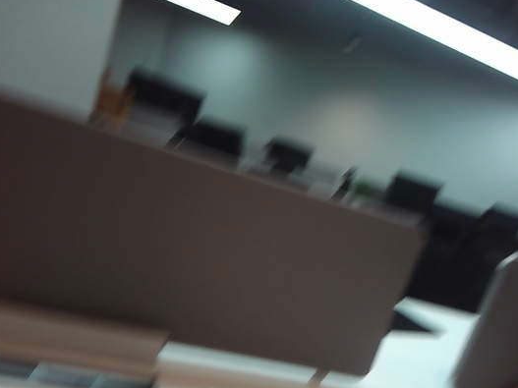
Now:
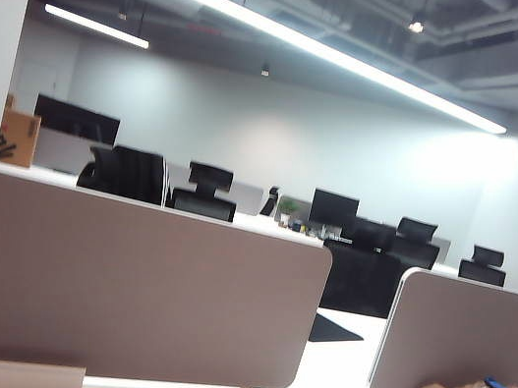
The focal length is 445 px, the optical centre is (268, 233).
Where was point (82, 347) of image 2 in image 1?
[162, 311]
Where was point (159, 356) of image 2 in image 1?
[236, 327]
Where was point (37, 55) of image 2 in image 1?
[129, 32]
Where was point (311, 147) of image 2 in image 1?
[392, 130]
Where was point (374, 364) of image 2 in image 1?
[463, 358]
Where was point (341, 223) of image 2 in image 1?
[422, 210]
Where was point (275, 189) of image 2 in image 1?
[352, 170]
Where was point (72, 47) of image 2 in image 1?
[161, 24]
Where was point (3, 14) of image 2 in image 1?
out of view
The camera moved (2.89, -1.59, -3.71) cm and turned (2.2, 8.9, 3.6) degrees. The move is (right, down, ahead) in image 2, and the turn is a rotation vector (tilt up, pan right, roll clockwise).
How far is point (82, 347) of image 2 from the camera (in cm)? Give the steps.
Same point in image 1: (162, 311)
Lens distortion: small
Corrected for the turn = (162, 311) rotated by (-2.2, -8.9, -3.6) degrees = (90, 342)
Parallax in x = 90 - 82 = 8 px, too small to triangulate
Depth by eye ~ 76.2 cm
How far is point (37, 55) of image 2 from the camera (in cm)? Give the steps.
Same point in image 1: (129, 32)
Lens distortion: small
Corrected for the turn = (129, 32) rotated by (-2.2, -8.9, -3.6) degrees = (39, 52)
Parallax in y = 52 - 55 = -3 px, too small to triangulate
Depth by eye ~ 508.3 cm
